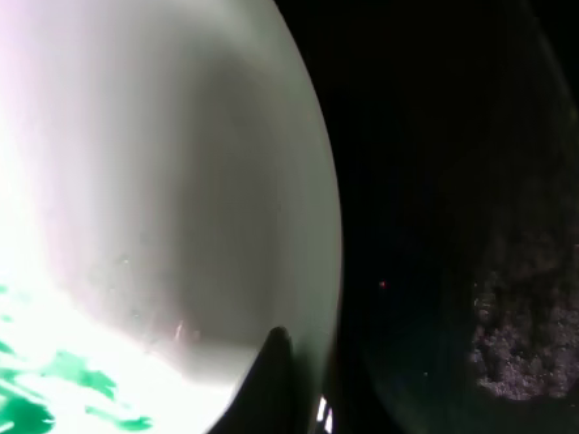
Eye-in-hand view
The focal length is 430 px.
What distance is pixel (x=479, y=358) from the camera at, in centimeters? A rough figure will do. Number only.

10

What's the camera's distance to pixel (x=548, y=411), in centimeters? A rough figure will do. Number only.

10

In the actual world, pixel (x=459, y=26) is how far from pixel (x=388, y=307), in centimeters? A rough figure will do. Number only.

7

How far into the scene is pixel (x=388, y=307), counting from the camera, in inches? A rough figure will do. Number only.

4

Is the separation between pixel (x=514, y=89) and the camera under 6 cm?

No

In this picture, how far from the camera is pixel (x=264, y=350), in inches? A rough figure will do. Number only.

3

